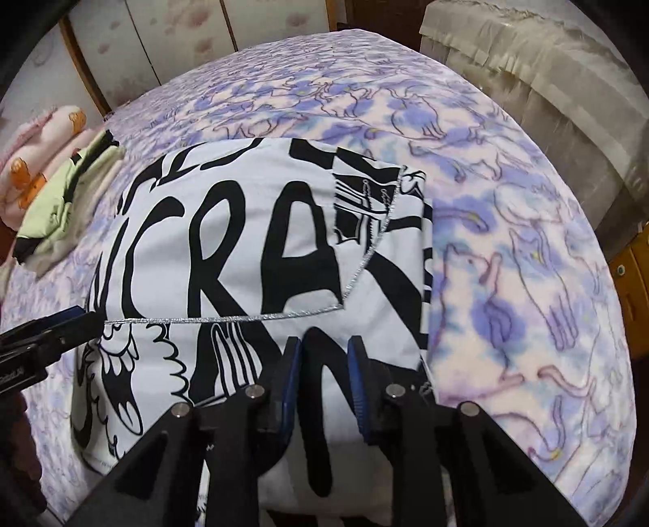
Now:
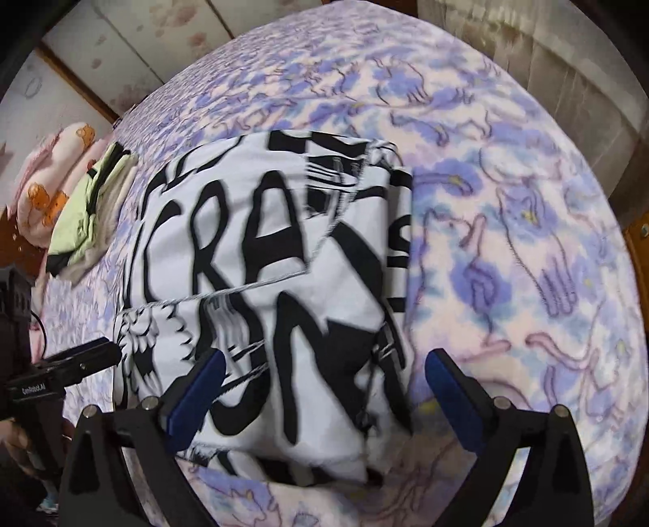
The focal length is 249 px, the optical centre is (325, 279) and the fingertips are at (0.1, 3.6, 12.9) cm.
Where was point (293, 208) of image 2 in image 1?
[323, 229]
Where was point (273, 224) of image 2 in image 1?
[300, 245]
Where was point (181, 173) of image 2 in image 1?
[181, 168]
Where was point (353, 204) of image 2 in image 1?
[387, 234]
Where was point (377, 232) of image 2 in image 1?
[417, 266]
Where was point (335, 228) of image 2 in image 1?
[370, 260]
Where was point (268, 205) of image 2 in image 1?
[294, 220]
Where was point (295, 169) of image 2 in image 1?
[322, 184]
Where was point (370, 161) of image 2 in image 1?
[401, 188]
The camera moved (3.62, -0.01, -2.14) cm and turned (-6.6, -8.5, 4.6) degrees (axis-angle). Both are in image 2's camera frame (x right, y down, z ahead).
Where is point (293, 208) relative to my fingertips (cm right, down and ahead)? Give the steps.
Same point in image 1: (323, 229)
Lens distortion: small
With the camera's turn undone = (323, 229) rotated by (6.6, 8.5, -4.6) degrees = (355, 197)
Disparity in x = 355 − 293 = 62 px
Pixels from centre = 355 − 325 = 30 px
Depth = (focal length × move right − pixels from centre × move ahead) ÷ disparity = (249 × 3.62 − 30 × (-2.14)) ÷ 62 = (901.38 − (-64.2)) ÷ 62 = 965.58 ÷ 62 = 15.6 cm
Right of the camera ≈ -2.1 cm
Down from the camera ≈ -4.6 cm
From the fingertips = (right, down, depth) − fingertips = (-2.1, -4.6, 15.6) − (0.1, 3.6, 12.9) = (-2.2, -8.2, 2.7) cm
If I closed now, would that point be between the fingertips? no
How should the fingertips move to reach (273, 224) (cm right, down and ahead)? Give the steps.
Same point in image 1: (300, 245)
Lens distortion: small
With the camera's turn undone = (300, 245) rotated by (6.6, 8.5, -4.6) degrees = (333, 216)
Disparity in x = 333 − 273 = 60 px
Pixels from centre = 333 − 325 = 8 px
Depth = (focal length × move right − pixels from centre × move ahead) ÷ disparity = (249 × 3.62 − 8 × (-2.14)) ÷ 60 = (901.38 − (-17.12)) ÷ 60 = 918.5 ÷ 60 = 15.3 cm
Right of the camera ≈ -3.3 cm
Down from the camera ≈ -3.5 cm
From the fingertips = (right, down, depth) − fingertips = (-3.3, -3.5, 15.3) − (0.1, 3.6, 12.9) = (-3.4, -7.1, 2.4) cm
If I closed now, would that point be between the fingertips? no
